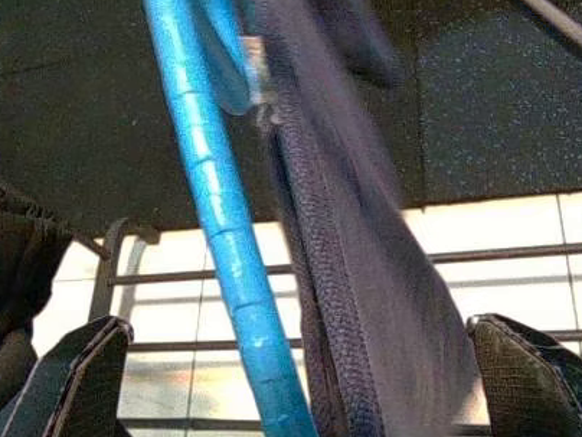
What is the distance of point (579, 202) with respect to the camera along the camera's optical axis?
83.4 centimetres

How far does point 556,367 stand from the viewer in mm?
85

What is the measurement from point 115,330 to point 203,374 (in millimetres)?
806

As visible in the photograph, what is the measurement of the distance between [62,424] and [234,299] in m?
0.04

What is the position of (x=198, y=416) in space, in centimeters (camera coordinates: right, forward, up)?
(-13.9, 84.4, -29.5)

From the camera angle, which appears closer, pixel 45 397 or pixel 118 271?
pixel 45 397

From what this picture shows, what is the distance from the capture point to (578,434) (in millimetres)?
76

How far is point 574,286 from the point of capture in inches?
31.07

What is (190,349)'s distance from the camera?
883 millimetres

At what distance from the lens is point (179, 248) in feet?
3.21

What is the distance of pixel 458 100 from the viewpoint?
0.95m

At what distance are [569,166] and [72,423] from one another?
2.918 feet

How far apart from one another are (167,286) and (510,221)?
0.54 meters

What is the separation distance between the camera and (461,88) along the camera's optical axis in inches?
37.62

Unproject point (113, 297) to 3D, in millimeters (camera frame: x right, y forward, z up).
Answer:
(-303, 968, -135)

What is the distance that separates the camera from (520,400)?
0.09 meters

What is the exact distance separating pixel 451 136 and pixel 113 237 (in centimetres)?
56.7

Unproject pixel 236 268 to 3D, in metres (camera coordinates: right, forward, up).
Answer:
(-0.010, 0.102, -0.009)
